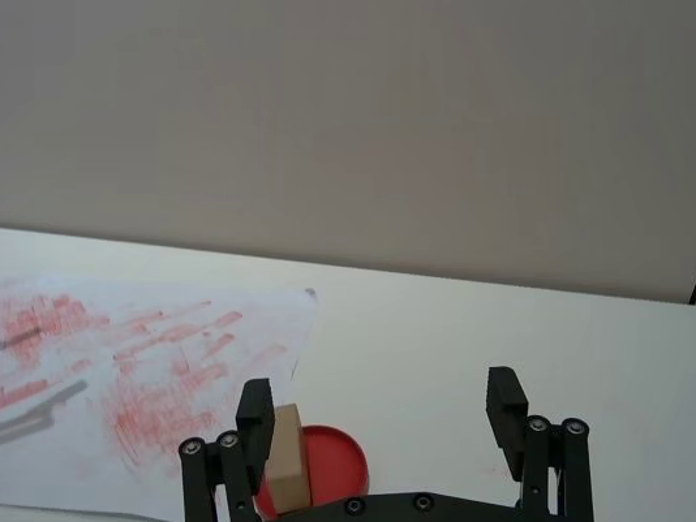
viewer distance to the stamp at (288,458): 10 inches
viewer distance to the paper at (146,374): 15 inches
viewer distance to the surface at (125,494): 12 inches
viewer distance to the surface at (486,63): 13 inches
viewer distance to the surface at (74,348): 15 inches
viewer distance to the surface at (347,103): 15 inches
